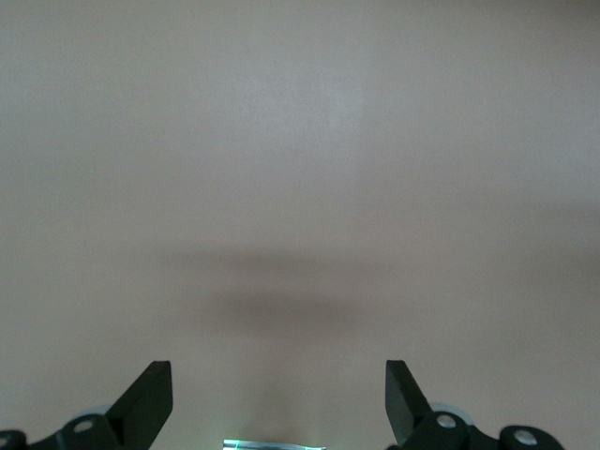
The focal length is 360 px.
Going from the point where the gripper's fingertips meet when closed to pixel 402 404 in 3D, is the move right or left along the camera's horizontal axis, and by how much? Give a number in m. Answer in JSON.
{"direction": "right", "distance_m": 0.044}

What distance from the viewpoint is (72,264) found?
625 millimetres

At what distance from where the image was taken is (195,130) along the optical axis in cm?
58.8

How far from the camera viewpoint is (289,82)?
57.6 cm

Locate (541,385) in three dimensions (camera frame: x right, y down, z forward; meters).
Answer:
(0.451, 0.296, 0.680)

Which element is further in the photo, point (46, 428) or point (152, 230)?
point (46, 428)

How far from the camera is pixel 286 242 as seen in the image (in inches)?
24.52

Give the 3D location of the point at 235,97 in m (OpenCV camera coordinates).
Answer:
(-0.107, -0.210, 0.580)

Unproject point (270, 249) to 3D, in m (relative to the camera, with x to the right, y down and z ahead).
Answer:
(-0.056, 0.036, 0.624)

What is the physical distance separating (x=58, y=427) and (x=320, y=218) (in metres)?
0.633

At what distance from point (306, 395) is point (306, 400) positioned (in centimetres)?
1.2

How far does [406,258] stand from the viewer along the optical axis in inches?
24.85

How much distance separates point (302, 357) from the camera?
0.662 m

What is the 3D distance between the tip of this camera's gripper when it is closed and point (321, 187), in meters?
0.464

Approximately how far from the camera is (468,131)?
0.594 metres

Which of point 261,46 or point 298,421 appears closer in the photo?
point 261,46

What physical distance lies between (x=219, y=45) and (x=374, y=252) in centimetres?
41.9

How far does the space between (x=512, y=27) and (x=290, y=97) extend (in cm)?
36.5

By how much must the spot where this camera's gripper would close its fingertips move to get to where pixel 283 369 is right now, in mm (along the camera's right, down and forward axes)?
(-25, 196, 502)

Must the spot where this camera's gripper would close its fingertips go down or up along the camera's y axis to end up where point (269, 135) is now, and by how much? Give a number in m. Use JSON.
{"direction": "up", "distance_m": 0.214}

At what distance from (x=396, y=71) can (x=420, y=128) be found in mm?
99

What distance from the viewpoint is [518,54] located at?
1.880 feet

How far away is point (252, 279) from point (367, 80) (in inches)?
15.01

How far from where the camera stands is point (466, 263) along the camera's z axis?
0.635m
